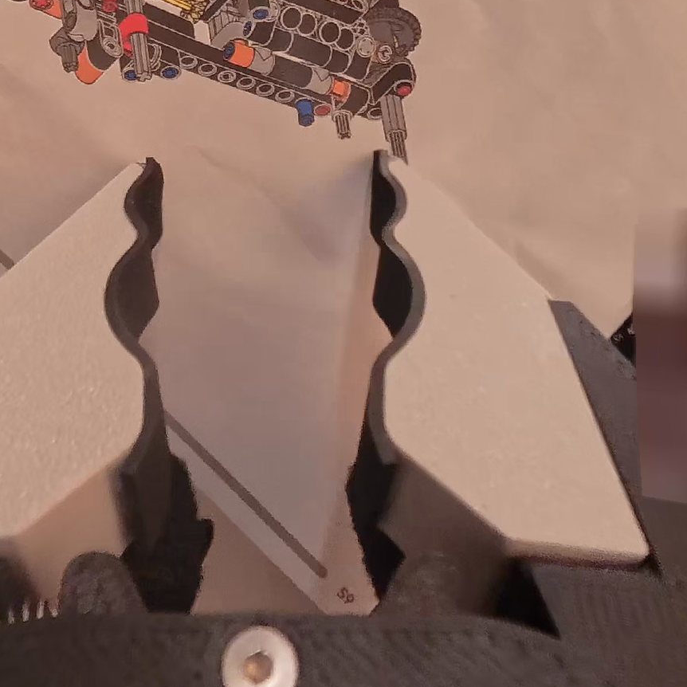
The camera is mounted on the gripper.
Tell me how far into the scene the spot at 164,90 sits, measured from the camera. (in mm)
135 mm
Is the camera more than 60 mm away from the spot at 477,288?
Yes
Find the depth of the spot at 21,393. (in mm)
75 mm
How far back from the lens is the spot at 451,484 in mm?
73 mm
